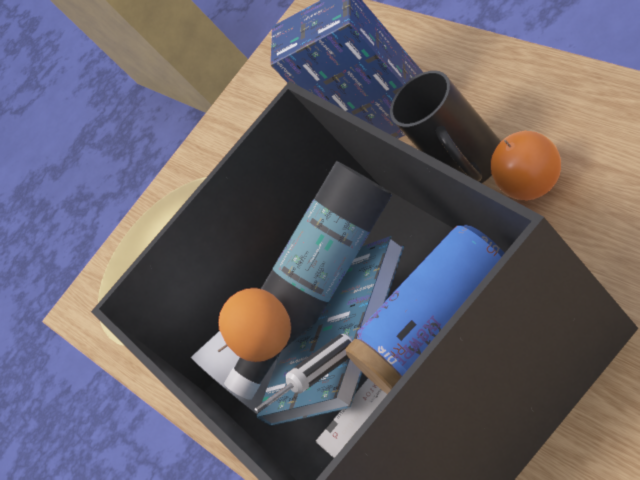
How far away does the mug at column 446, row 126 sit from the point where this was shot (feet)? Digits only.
4.6
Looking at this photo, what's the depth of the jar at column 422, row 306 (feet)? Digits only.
4.0
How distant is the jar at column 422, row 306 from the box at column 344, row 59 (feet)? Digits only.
1.2
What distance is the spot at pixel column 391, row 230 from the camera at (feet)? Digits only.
4.9
